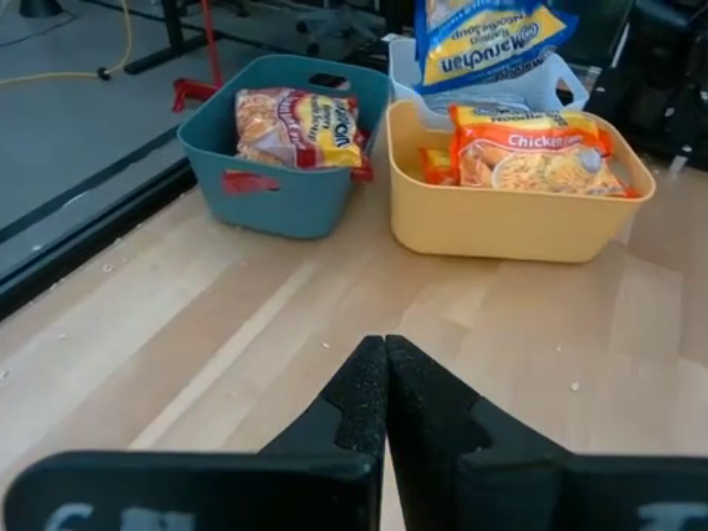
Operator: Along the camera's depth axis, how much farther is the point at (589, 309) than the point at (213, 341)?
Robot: 5.3 cm
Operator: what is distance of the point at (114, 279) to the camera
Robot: 37.1 cm
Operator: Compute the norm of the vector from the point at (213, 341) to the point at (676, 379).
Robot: 33.2 cm
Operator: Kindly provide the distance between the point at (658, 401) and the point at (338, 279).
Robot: 24.4 cm
